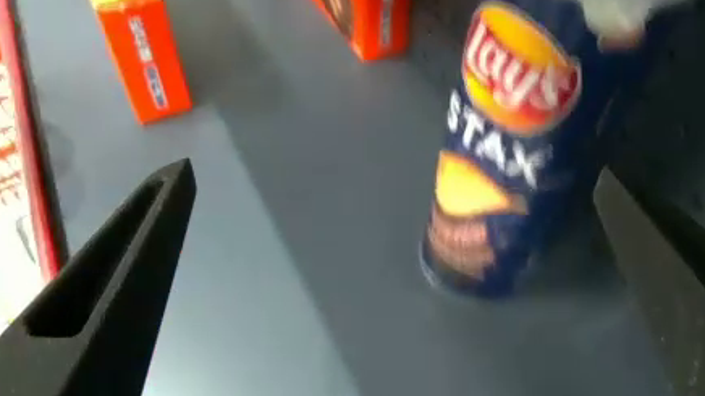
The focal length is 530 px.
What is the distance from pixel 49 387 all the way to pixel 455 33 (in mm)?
354

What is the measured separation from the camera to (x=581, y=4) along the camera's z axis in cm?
16.0

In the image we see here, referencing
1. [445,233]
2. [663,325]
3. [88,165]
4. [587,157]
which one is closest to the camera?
[663,325]

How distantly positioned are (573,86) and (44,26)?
460 millimetres

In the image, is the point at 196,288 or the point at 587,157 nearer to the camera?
the point at 587,157

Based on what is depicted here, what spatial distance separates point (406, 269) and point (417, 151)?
10.0 centimetres

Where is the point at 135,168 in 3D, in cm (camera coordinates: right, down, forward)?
(-15.1, -2.1, 38.1)

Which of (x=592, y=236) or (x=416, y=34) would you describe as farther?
(x=416, y=34)

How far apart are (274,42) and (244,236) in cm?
19.8

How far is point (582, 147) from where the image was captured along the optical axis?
21.3 cm

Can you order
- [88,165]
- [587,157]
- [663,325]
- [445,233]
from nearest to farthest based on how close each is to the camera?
[663,325], [587,157], [445,233], [88,165]

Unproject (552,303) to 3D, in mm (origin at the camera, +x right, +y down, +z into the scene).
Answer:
(123, 63, 325)

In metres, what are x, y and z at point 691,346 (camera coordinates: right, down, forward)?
(0.055, 0.024, 0.086)

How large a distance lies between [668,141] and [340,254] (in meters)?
0.193

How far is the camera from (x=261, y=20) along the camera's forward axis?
19.13 inches

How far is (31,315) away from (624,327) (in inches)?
12.65

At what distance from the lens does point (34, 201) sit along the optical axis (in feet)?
1.182

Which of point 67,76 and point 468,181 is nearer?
point 468,181

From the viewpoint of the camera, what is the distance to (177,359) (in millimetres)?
303

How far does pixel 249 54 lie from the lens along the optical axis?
0.458 metres

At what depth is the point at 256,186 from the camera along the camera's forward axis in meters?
0.375

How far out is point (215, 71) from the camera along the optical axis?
17.40 inches

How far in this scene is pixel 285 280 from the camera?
1.091ft
